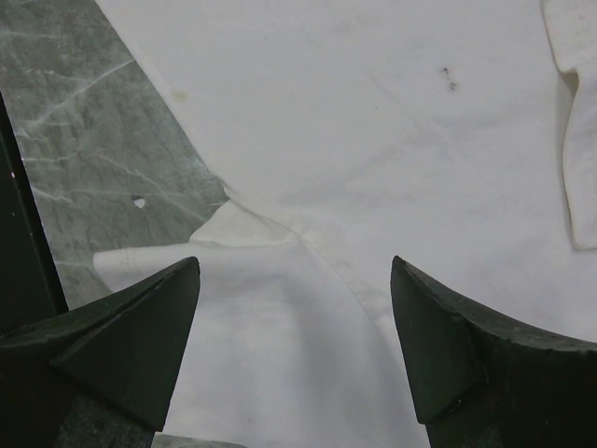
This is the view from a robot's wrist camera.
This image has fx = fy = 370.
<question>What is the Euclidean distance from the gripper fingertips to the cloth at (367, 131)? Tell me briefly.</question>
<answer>Looks like 12.1 centimeters.</answer>
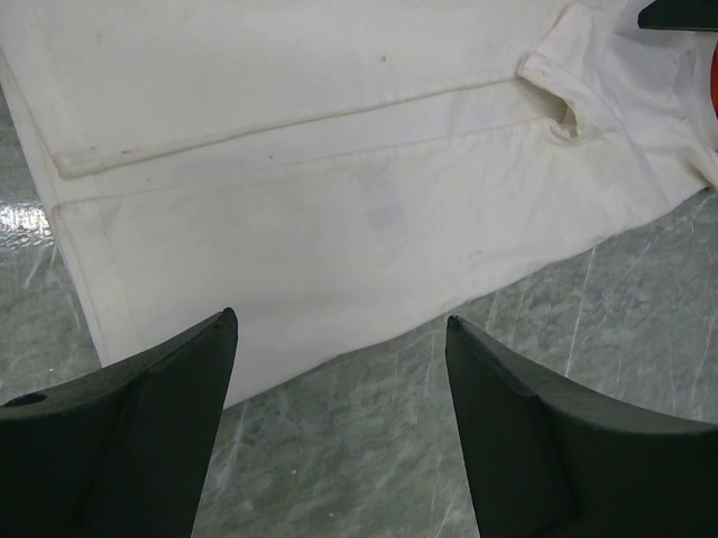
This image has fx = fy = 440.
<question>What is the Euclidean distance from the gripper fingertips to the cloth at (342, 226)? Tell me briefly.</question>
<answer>Looks like 16.1 centimeters.</answer>
